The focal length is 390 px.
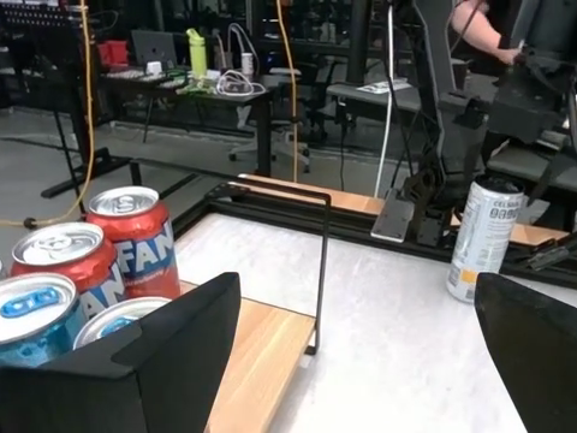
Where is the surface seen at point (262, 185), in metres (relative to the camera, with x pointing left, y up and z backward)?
(0.045, 0.055, -0.715)

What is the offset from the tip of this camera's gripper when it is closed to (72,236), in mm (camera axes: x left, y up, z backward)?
(166, 6, -169)

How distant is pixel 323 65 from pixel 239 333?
9.775 feet

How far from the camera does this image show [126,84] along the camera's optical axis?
6.313 feet

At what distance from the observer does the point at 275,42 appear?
261.4 cm

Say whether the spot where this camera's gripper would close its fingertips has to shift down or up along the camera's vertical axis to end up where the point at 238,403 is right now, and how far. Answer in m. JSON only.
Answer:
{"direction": "down", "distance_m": 0.121}

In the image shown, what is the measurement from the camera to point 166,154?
3058 mm

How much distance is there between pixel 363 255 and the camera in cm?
54.7

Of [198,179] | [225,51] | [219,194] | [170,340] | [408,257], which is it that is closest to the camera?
[170,340]

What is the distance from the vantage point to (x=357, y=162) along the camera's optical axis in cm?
290.1

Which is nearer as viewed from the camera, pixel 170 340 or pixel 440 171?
pixel 170 340

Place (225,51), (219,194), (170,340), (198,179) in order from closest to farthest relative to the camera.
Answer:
(170,340)
(219,194)
(225,51)
(198,179)

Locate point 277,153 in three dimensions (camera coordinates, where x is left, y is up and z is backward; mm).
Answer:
(75, 445, -2772)

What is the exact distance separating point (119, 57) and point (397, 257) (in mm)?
2328

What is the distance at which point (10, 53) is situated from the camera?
6.628 ft

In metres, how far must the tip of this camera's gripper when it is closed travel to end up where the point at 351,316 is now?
0.349

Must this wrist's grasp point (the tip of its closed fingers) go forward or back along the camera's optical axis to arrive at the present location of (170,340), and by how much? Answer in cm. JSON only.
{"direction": "back", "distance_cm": 3.9}

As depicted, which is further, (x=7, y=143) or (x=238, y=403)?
(x=7, y=143)

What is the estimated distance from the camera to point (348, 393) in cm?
35.3

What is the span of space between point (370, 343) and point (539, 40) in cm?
33.3

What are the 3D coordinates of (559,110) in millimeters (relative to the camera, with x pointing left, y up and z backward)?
(-235, 93, -318)

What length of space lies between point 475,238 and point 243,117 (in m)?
2.504

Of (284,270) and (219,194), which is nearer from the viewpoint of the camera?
(284,270)

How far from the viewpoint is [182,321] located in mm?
75

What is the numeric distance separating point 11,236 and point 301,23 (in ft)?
7.546

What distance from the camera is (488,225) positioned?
40.8 cm

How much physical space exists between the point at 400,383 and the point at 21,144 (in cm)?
371.4
